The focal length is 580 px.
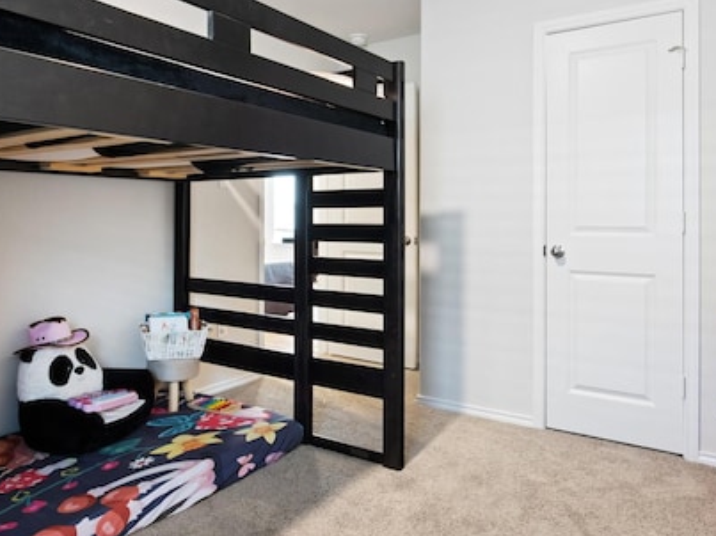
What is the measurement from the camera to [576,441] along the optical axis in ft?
8.73

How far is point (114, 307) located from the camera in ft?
9.19

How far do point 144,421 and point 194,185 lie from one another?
1.27m

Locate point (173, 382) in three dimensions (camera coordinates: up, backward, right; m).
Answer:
(-0.51, -2.62, -0.84)

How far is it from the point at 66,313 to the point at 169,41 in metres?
1.77

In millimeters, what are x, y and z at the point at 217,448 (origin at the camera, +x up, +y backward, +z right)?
(-675, -2198, -531)

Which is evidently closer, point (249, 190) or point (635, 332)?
point (635, 332)

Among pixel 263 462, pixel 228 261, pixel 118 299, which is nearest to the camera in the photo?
pixel 263 462

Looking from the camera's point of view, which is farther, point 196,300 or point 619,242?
point 196,300

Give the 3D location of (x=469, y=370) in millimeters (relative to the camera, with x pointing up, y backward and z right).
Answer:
(-519, -3013, 572)

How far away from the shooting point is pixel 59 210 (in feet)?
8.29

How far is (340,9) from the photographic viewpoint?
334 centimetres

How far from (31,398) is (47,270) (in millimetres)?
561

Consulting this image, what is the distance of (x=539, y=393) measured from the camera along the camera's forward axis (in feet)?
9.21

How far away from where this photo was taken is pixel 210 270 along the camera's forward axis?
10.6ft

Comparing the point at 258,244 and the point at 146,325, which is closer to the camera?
the point at 146,325

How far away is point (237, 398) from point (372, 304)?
1.24 meters

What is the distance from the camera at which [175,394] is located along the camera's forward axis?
2628 millimetres

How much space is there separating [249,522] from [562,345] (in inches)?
64.4

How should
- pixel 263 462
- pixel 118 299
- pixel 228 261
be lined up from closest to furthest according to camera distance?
pixel 263 462
pixel 118 299
pixel 228 261

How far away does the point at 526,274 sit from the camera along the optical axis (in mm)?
2811

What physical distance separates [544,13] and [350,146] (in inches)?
57.4

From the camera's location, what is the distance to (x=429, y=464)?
238 cm
